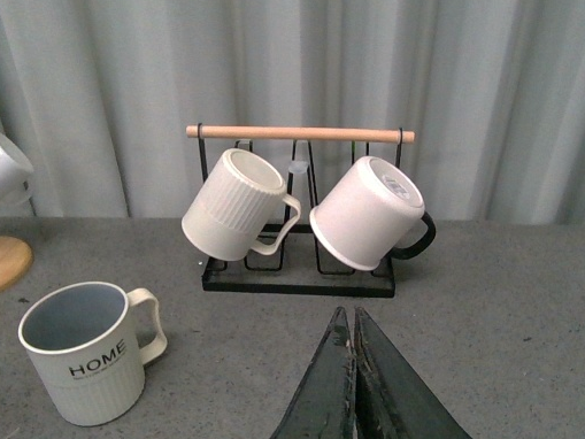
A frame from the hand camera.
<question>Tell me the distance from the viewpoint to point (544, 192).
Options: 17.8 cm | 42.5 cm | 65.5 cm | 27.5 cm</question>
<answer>65.5 cm</answer>
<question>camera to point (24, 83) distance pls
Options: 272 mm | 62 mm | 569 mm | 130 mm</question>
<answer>569 mm</answer>
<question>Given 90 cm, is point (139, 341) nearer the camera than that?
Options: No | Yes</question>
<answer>Yes</answer>
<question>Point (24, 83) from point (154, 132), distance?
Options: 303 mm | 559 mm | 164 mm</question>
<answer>164 mm</answer>
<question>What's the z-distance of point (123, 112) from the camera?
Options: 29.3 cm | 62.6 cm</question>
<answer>62.6 cm</answer>
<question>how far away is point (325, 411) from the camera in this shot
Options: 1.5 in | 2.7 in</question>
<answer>2.7 in</answer>
